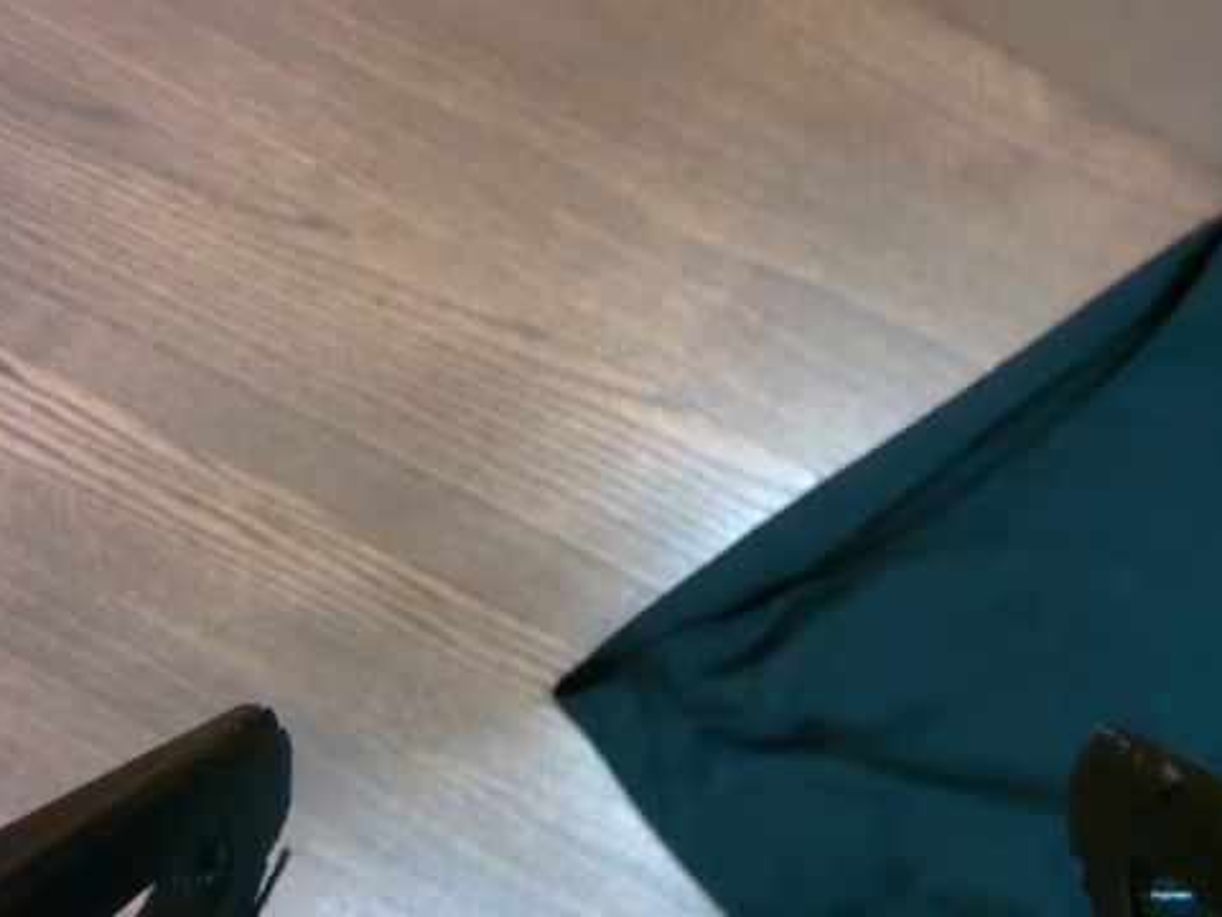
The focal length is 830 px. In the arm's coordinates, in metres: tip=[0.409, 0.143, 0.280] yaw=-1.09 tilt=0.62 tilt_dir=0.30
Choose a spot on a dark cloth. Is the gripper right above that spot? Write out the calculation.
Dark cloth: pixel (1167, 543)
Going straight down, the gripper lands at: (601, 631)
Gap right in the picture ~ 0.281 m
Gap up in the picture ~ 0.043 m
Picture right, in the arm's axes = (cos(yaw), sin(yaw)) = (cos(-1.09), sin(-1.09)) = (0.462, -0.887)
Picture up, in the arm's axes = (-sin(yaw), cos(yaw)) = (0.887, 0.462)
Move = gap right * picture right + gap up * picture up = 0.281 * (0.462, -0.887) + 0.043 * (0.887, 0.462) = (0.168, -0.229) m
New position = tip + move = (0.409, 0.143) + (0.168, -0.229) = (0.577, -0.086) m
Length of the move = sqrt(0.168**2 + (-0.229)**2) = 0.284 m
Lined up (within 0.02 m)? 0.284 >= 0.02, so no
